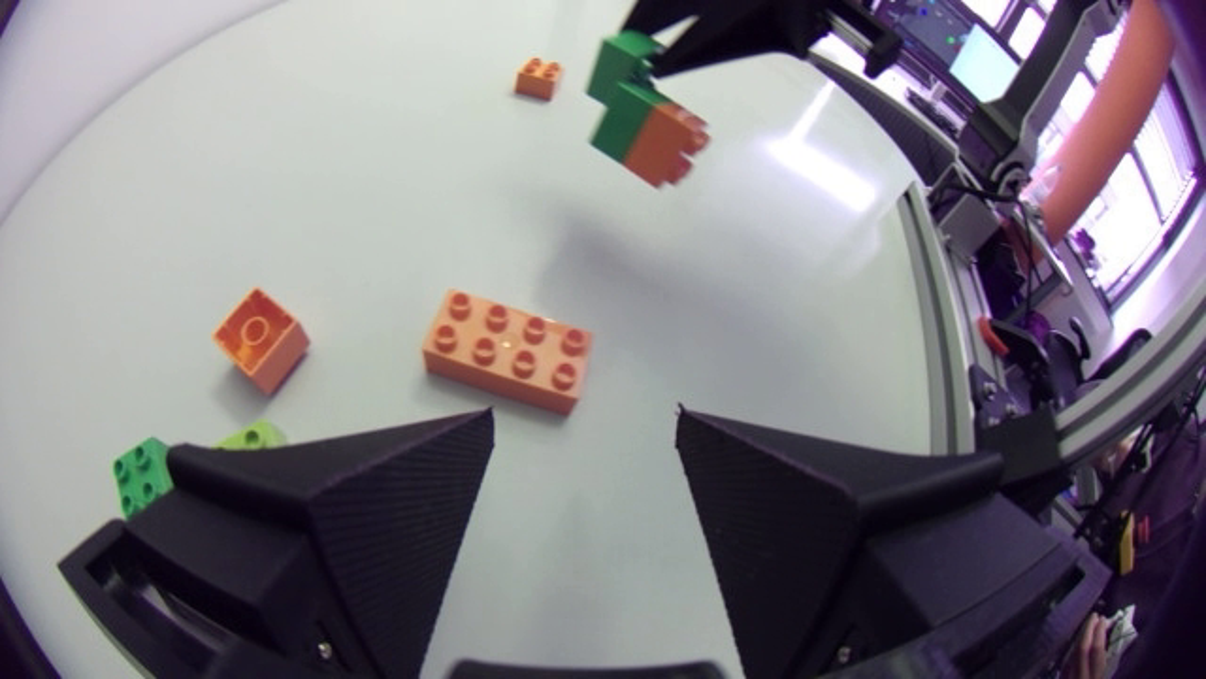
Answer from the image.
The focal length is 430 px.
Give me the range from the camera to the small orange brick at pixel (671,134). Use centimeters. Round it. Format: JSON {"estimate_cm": 16}
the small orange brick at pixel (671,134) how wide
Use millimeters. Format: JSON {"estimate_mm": 23}
